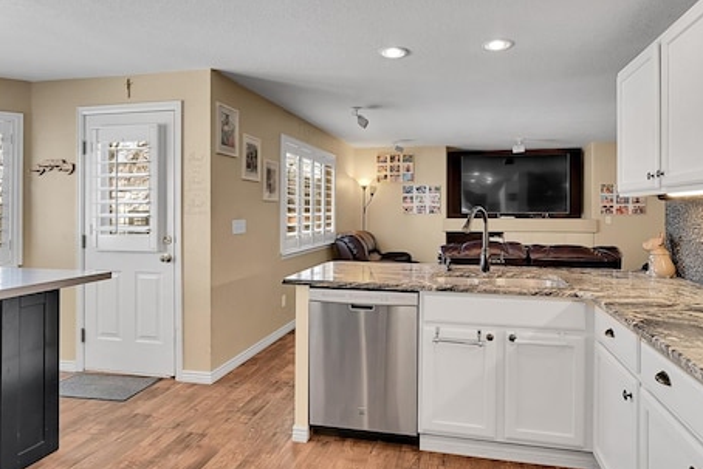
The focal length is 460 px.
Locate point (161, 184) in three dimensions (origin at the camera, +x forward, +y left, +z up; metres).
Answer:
(3.59, 1.45, 0.39)

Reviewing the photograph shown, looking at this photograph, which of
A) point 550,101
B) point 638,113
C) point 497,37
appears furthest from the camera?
point 550,101

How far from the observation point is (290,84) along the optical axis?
382 cm

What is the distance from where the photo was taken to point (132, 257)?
3.70 metres

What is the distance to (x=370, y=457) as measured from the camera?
2.49m

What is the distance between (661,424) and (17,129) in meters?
4.63

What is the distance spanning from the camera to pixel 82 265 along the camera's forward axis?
151 inches

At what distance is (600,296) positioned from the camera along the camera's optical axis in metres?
2.12

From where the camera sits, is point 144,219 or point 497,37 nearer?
point 497,37

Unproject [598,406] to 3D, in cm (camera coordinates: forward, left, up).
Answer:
(213, -115, -79)

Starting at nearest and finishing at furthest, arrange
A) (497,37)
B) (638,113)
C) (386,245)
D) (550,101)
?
(638,113) < (497,37) < (550,101) < (386,245)

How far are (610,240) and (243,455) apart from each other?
6.73m

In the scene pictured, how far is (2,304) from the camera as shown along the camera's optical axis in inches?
86.9

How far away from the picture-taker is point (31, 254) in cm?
395

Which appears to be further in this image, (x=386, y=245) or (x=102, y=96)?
(x=386, y=245)

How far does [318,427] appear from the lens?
274 cm

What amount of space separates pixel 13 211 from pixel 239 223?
1.80 metres

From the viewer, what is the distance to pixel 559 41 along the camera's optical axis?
9.04ft

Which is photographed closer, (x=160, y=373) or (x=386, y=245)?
(x=160, y=373)

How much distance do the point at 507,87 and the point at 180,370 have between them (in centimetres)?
352

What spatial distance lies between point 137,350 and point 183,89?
2.07 m

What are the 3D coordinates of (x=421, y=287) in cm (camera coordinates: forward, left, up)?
(246, -38, -28)

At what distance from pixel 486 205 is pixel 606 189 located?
1880mm
